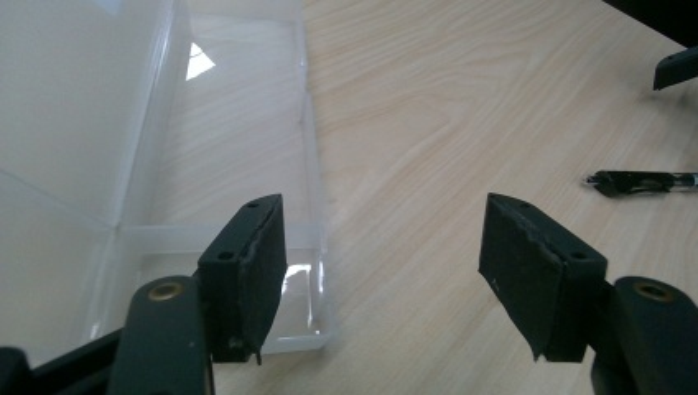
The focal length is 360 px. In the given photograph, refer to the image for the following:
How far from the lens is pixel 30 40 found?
0.143 m

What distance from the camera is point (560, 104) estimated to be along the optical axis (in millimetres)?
255

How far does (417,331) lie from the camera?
0.144 meters

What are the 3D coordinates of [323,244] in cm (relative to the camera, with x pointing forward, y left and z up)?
(15.7, 1.1, -2.0)

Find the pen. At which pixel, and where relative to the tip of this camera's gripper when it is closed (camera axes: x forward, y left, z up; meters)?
[642, 183], offset (0.099, -0.166, 0.016)

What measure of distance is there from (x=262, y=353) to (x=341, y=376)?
0.098 ft

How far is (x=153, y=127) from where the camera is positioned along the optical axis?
17.3 centimetres

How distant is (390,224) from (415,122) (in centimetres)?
7.5

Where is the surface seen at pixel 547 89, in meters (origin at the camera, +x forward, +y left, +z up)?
(0.262, -0.146, 0.080)

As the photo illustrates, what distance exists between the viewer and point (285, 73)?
0.214m

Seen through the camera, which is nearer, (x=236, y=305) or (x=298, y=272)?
(x=236, y=305)

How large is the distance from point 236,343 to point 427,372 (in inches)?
3.65

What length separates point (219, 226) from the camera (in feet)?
0.497

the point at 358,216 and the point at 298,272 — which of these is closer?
the point at 298,272

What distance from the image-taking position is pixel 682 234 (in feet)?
0.672

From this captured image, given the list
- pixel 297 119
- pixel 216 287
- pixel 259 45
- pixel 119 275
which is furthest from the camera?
pixel 259 45

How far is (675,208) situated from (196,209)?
27.3cm

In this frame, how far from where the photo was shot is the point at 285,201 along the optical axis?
0.166 meters
